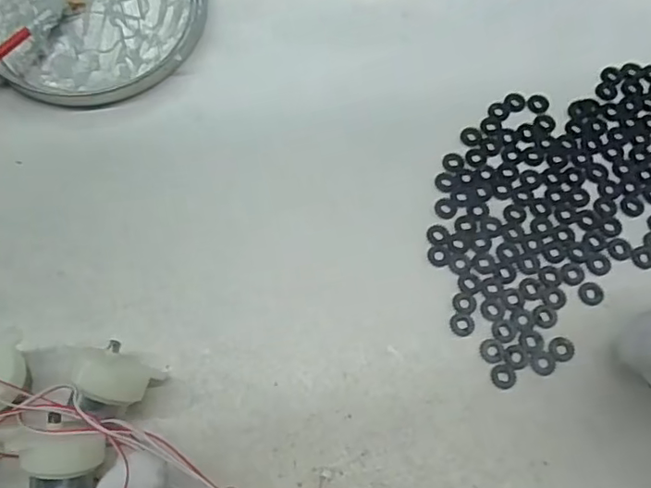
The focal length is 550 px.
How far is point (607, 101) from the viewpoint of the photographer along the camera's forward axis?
302 mm

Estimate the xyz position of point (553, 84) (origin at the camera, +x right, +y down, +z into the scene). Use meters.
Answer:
(0.117, -0.082, 0.304)

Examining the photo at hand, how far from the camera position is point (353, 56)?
0.308 m

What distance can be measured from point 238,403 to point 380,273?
3.49 inches

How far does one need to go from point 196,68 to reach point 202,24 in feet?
0.097

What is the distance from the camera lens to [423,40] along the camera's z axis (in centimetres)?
31.4

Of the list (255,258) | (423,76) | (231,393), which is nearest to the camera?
(231,393)

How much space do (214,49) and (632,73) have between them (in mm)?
220

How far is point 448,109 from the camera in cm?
29.6

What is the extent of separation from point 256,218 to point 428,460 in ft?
0.446

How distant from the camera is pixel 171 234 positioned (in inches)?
10.46

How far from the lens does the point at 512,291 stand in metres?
0.259

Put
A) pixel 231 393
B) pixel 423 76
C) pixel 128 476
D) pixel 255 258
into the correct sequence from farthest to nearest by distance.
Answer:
pixel 423 76
pixel 255 258
pixel 231 393
pixel 128 476

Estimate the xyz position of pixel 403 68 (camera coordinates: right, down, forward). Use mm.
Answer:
(41, -93, 306)

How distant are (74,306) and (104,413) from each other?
0.060 metres

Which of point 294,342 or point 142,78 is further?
point 142,78

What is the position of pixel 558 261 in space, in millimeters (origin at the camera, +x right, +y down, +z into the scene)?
(107, 9, 266)

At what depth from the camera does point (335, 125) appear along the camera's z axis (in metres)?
0.293

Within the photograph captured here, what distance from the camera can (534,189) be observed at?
0.920 ft

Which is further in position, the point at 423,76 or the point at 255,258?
the point at 423,76

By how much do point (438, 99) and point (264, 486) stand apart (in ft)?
0.687

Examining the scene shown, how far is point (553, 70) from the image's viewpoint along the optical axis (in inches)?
12.14

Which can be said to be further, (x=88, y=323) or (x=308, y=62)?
(x=308, y=62)
